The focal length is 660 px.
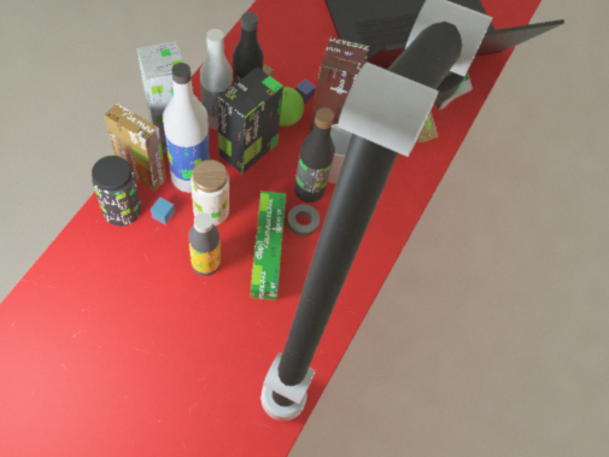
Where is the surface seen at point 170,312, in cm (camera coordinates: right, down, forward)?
(-23.6, 14.9, 114.3)

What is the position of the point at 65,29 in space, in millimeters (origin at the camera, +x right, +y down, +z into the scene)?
(-872, -729, 2357)

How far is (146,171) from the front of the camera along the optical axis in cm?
120.6

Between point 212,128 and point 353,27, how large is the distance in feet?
1.36

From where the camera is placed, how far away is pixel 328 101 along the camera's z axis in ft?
4.16

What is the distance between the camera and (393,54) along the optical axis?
4.231 feet

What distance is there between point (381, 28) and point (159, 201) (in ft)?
2.16

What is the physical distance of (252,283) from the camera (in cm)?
114.4

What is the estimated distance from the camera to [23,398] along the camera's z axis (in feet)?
3.42

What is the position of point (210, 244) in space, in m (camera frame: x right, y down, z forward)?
(-0.156, 0.026, 1.084)

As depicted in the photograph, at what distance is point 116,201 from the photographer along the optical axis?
112.9cm

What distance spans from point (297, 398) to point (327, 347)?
0.656 ft

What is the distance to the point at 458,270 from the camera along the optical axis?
6.717 feet

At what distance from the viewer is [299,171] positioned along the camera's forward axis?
121.6 cm

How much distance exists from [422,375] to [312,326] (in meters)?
1.16

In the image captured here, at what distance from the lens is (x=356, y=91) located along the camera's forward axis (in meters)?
0.51
